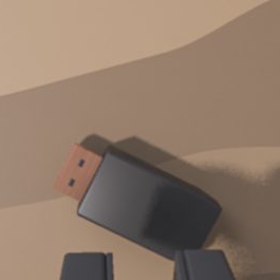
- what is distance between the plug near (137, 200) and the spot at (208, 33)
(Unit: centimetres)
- 5.0 centimetres
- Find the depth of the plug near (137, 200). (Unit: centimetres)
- 14.9 centimetres
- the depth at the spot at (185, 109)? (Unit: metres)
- 0.155 metres
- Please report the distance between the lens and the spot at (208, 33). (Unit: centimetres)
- 15.2 centimetres
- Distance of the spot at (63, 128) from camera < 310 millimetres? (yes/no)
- yes
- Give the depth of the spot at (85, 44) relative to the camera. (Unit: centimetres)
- 15.0 centimetres
